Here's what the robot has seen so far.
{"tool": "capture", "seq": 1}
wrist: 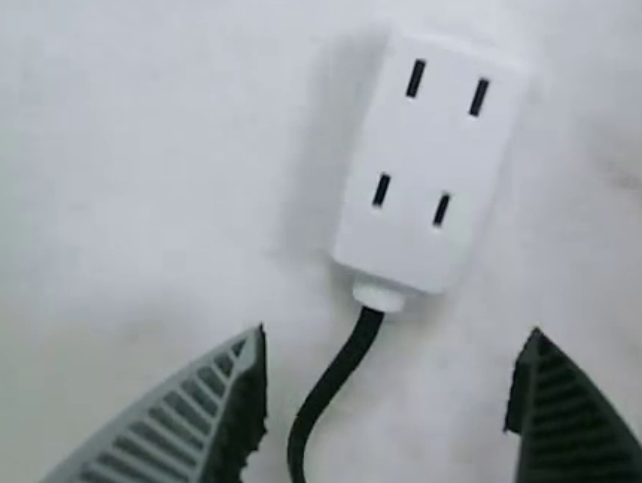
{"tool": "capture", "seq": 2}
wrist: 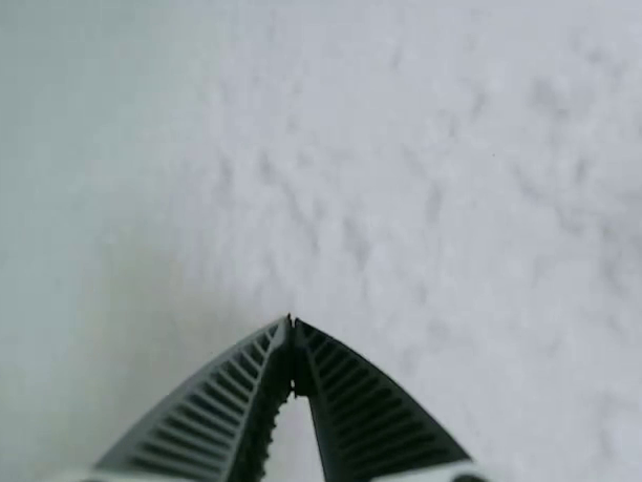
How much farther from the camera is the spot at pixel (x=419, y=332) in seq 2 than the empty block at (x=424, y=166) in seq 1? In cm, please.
3.0 cm
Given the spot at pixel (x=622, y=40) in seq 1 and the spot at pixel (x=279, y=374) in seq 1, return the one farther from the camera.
the spot at pixel (x=279, y=374) in seq 1
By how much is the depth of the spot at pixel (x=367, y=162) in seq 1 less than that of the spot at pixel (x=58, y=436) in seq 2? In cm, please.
4.8 cm
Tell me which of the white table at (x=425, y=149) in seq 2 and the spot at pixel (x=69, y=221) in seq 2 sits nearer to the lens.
the white table at (x=425, y=149) in seq 2
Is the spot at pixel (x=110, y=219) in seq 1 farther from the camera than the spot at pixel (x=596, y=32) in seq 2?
nope
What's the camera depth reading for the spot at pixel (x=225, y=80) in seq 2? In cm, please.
20.6 cm
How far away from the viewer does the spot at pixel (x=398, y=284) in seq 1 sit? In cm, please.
14.1 cm
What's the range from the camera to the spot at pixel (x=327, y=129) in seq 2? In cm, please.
19.0 cm
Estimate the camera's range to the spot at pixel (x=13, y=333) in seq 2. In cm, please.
19.7 cm
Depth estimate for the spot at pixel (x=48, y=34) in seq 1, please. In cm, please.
13.6 cm
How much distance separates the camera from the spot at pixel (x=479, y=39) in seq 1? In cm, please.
13.1 cm
